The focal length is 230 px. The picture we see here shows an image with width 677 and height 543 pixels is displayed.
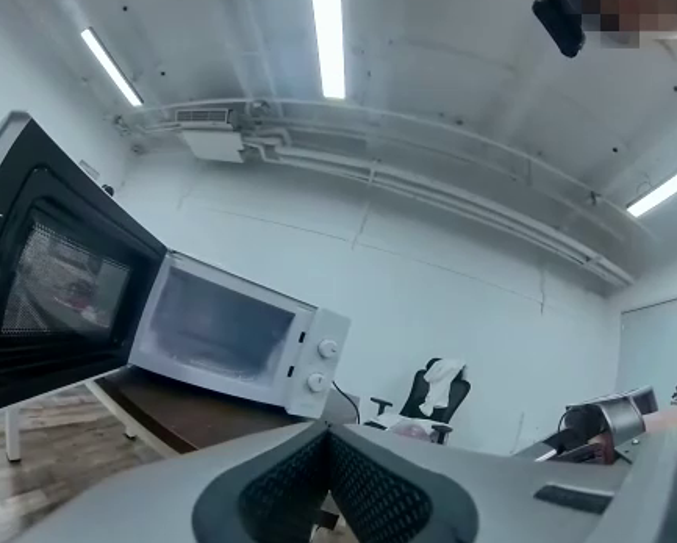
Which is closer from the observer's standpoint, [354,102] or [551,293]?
[354,102]

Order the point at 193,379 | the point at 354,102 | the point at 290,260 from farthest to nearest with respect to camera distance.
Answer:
1. the point at 290,260
2. the point at 354,102
3. the point at 193,379

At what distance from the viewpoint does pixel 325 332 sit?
1.601 ft

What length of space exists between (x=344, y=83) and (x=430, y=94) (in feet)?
4.133

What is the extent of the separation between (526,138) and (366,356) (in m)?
3.157

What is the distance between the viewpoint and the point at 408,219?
9.229ft

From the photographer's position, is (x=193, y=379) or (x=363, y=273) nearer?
(x=193, y=379)

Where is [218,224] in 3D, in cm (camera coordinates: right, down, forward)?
(-158.4, -65.1, 292.6)

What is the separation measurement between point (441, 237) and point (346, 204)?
1224 mm

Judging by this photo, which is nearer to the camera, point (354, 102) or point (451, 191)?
point (354, 102)

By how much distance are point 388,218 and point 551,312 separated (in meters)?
2.358

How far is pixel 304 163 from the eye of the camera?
105.84 inches

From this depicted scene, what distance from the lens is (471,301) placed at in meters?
2.418

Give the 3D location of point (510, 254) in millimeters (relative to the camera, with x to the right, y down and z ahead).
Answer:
(2154, -266, 2616)

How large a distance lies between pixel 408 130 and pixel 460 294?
1.989 m

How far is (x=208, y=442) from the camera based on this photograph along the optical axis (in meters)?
0.242

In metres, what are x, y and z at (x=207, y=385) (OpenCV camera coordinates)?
(-0.261, 0.221, 0.394)

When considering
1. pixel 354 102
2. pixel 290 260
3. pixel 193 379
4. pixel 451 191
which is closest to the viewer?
pixel 193 379

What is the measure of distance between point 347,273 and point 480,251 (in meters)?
1.643

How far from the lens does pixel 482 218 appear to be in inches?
94.56

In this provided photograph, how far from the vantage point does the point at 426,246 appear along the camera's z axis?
8.790 ft

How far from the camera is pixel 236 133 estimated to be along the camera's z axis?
2622 mm

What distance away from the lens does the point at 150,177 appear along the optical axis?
338.6cm
